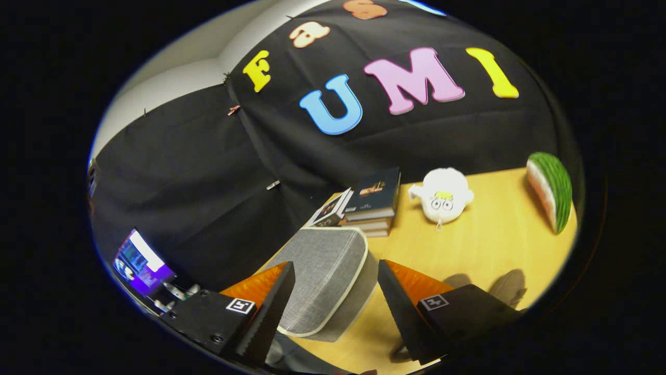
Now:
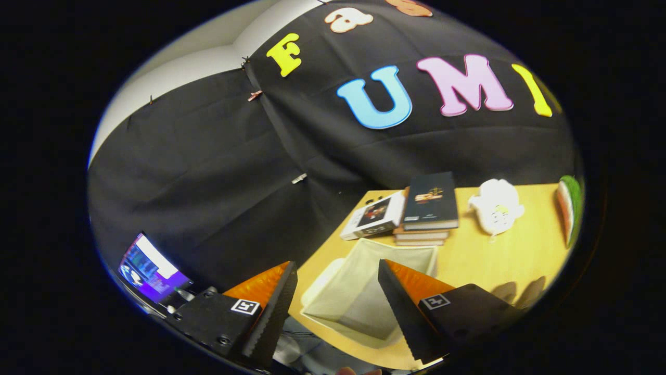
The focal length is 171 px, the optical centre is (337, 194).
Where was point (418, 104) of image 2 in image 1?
[367, 107]
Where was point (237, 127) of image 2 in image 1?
[218, 139]
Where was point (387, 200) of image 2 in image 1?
[339, 197]
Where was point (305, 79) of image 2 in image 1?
[274, 94]
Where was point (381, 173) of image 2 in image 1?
[342, 175]
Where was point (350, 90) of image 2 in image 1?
[310, 101]
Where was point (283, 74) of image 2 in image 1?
[256, 89]
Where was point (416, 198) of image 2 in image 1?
[360, 192]
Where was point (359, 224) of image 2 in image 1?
[315, 220]
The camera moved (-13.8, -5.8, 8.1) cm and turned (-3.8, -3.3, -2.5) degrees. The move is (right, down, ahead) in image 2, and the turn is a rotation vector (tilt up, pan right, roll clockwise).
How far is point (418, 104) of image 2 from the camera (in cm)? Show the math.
Match in image 1: (367, 107)
Lens distortion: too large to triangulate
Depth by eye ≈ 56.8 cm
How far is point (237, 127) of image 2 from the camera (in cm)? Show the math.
Match in image 1: (218, 139)
Lens distortion: too large to triangulate
Depth by eye ≈ 88.1 cm
